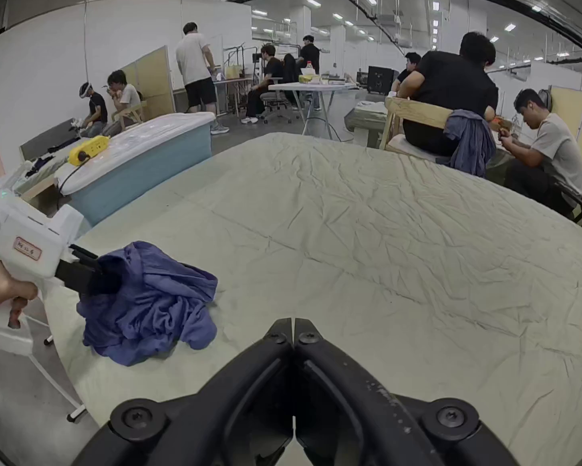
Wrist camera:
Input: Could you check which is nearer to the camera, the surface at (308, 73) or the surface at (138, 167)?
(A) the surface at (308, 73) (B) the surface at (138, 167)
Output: (B)
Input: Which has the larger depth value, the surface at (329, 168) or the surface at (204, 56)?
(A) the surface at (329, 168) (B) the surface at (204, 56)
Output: (B)
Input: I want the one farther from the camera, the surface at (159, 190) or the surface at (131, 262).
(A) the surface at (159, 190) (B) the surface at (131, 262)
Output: (A)
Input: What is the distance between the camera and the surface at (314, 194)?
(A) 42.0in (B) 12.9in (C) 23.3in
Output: (C)
